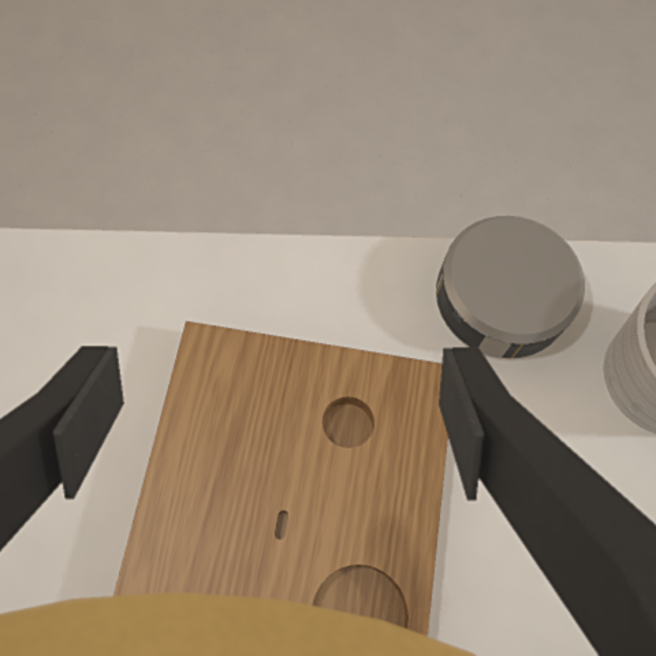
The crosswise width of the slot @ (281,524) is 0.6 centimetres.
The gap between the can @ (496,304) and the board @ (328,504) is 2.1 centimetres.
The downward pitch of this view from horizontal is 68°.
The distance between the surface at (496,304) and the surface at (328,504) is 15.0 centimetres.
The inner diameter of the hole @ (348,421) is 3.0 centimetres.
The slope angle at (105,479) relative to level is 0°.
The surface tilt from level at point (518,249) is 0°.
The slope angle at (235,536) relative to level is 0°.
